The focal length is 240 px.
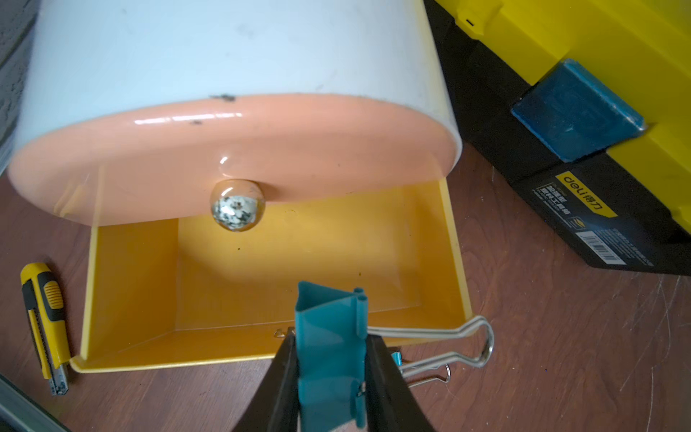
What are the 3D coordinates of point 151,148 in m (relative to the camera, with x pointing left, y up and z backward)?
(0.051, 0.017, -0.067)

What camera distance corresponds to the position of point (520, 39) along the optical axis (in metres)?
0.17

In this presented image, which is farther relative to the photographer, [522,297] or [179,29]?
[522,297]

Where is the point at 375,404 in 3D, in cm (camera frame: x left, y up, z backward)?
(-1.2, -5.4, -7.3)

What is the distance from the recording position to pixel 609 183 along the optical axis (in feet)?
0.63

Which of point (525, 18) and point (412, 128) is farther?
point (525, 18)

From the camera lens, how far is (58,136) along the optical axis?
64mm

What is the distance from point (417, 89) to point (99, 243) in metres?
0.22

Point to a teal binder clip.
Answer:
(332,328)

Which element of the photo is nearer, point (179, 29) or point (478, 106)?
point (179, 29)

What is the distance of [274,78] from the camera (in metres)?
0.06

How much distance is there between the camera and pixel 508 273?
300 mm

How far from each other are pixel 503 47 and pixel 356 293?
0.711 feet

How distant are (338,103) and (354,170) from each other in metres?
0.04

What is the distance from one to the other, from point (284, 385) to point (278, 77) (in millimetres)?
75

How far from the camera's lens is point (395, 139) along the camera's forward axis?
81 mm

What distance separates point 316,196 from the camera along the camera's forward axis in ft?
0.40

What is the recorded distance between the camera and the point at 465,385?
0.28 meters
